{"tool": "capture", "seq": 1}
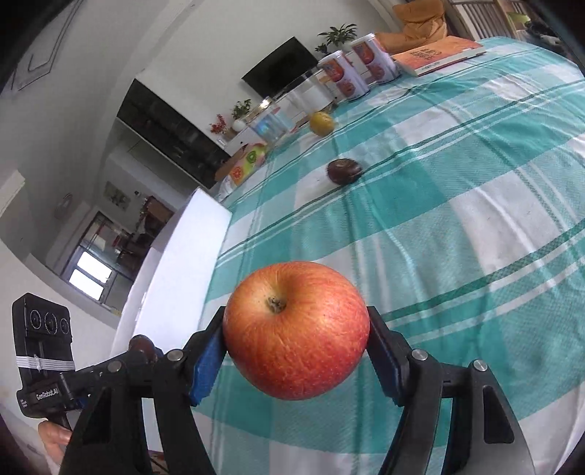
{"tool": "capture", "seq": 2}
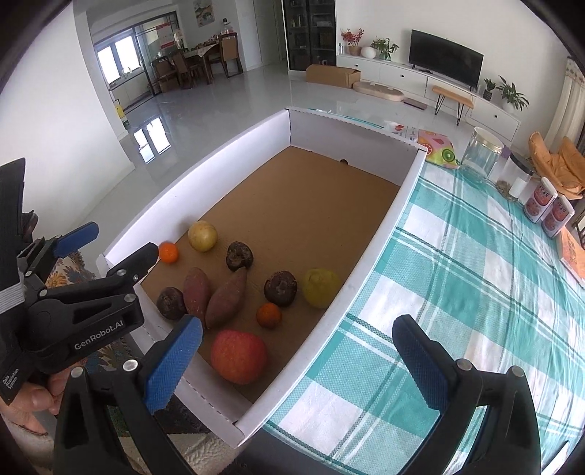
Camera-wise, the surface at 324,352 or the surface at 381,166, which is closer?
The nearer one is the surface at 324,352.
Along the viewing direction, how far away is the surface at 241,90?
It's 235.4 cm away.
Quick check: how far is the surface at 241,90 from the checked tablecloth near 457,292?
Roughly 316.5 cm.
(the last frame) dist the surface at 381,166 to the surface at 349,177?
Straight line: 6.8 cm.
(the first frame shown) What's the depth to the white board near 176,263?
Roughly 33.4 cm.
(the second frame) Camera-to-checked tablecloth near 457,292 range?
I'd estimate 28.1 cm.
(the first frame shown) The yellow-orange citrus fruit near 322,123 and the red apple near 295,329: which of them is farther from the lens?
I think the yellow-orange citrus fruit.
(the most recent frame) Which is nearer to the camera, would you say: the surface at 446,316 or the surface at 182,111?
It looks like the surface at 446,316 is nearer.
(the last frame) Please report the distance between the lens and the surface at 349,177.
Roughly 41.5 cm from the viewpoint.
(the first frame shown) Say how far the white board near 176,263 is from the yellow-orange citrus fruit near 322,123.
The distance is about 35.7 cm.
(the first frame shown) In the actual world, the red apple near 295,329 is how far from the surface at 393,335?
Just about 4.2 cm.
